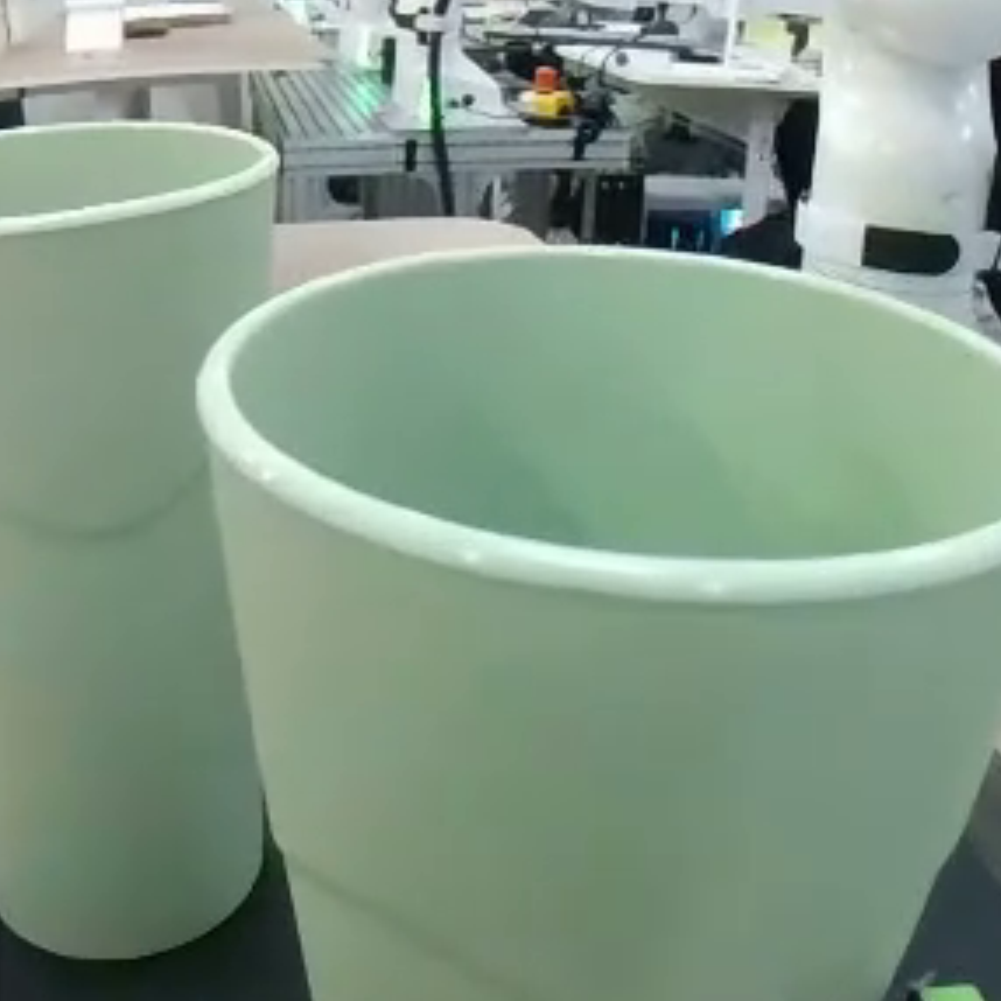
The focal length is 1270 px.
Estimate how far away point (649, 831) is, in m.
0.10
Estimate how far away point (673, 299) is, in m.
0.15
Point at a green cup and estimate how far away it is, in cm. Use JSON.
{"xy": [624, 740], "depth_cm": 9.2}
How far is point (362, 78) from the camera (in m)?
2.36
